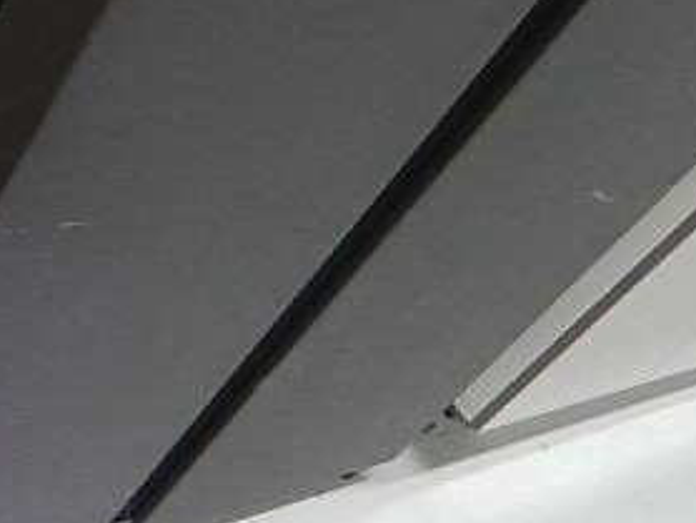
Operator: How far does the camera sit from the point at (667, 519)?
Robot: 191.7 centimeters
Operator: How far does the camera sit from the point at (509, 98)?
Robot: 92.1 centimeters
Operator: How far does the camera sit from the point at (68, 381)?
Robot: 88.0 centimeters
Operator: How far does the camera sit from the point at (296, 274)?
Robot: 95.3 centimeters
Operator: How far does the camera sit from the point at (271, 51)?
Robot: 70.1 centimeters
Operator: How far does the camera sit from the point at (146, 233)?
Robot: 77.3 centimeters
